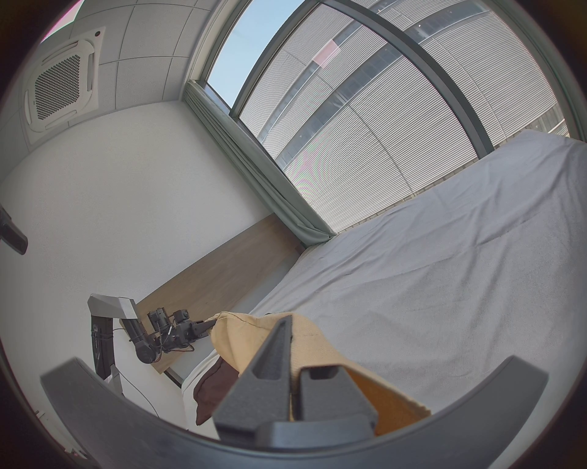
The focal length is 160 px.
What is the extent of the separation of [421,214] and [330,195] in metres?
0.76

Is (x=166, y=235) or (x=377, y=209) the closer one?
(x=166, y=235)

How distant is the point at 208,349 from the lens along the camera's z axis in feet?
2.50

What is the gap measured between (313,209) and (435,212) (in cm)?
91.9

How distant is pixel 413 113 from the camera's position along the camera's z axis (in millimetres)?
689

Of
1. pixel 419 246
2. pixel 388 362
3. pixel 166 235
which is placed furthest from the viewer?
pixel 166 235

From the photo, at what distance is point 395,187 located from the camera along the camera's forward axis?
0.97 m

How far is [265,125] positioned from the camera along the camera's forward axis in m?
1.32

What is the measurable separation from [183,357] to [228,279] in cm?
57.7

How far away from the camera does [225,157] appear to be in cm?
146.3

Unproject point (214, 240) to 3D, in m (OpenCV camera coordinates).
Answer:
(-0.591, 0.035, 1.118)

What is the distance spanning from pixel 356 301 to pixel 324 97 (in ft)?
4.34

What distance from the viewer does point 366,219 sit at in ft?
3.90

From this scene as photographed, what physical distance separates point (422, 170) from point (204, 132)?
2.06 m

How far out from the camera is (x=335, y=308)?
0.50 meters

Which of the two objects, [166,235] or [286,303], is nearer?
[286,303]

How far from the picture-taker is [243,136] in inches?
50.19

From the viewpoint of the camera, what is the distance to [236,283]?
3.458ft

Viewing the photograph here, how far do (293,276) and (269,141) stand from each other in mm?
1242

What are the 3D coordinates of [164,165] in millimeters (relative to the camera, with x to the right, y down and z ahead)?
(-1099, -592, 1053)

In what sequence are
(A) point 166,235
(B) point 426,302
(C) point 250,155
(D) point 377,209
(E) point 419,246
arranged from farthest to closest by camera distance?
(C) point 250,155, (D) point 377,209, (A) point 166,235, (E) point 419,246, (B) point 426,302

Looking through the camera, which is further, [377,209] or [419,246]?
[377,209]

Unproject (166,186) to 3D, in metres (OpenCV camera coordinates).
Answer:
(-1.007, -0.392, 1.022)
